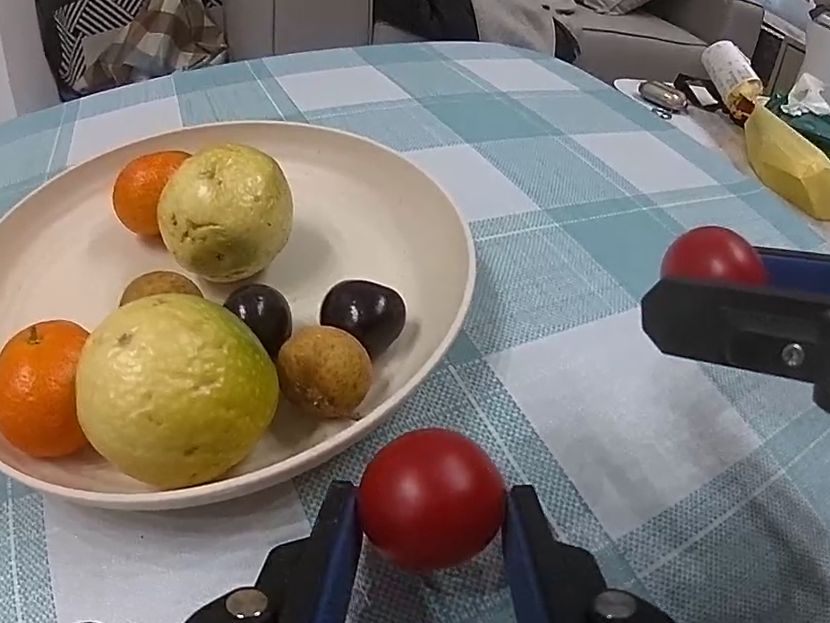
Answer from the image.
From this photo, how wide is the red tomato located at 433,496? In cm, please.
roughly 3.0 cm
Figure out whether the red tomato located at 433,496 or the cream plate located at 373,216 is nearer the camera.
the red tomato
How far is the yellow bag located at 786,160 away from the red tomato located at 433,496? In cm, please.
roughly 59.3 cm
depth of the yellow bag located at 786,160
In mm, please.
roughly 485 mm
